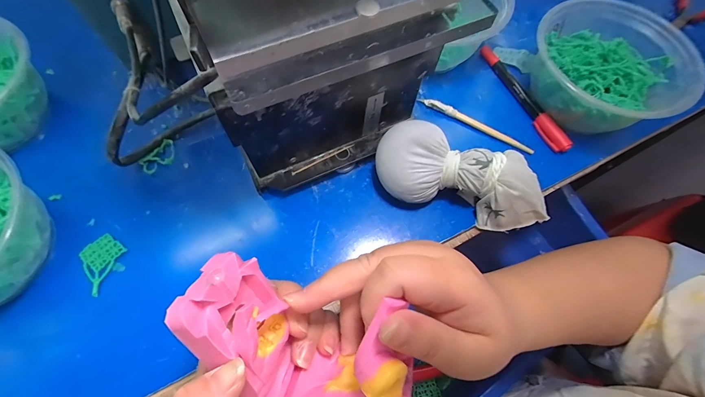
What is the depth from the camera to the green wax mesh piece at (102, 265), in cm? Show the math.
Edges: (124, 246), (92, 295)
True size across the line of sight ≈ 4.6 cm
Size in the image = sqrt((124 - 92)^2 + (295 - 246)^2) = 59 px
Focal length ≈ 320 px
Distance from the camera = focal length * true size / size in the image = 320 * 4.6 / 59 = 24.9 cm
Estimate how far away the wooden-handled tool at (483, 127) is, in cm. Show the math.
Edges: (421, 99), (534, 151)
True size across the line of sight ≈ 12.1 cm
Size in the image = sqrt((534 - 421)^2 + (151 - 99)^2) = 124 px
Distance from the camera = focal length * true size / size in the image = 320 * 12.1 / 124 = 31.2 cm
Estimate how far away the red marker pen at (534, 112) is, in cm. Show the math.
Edges: (480, 51), (568, 150)
True size across the line of sight ≈ 13.5 cm
Size in the image = sqrt((568 - 480)^2 + (150 - 51)^2) = 132 px
Distance from the camera = focal length * true size / size in the image = 320 * 13.5 / 132 = 32.7 cm
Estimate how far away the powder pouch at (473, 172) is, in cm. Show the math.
Edges: (375, 158), (549, 216)
True size across the line of sight ≈ 15.1 cm
Size in the image = sqrt((549 - 375)^2 + (216 - 158)^2) = 183 px
Distance from the camera = focal length * true size / size in the image = 320 * 15.1 / 183 = 26.4 cm
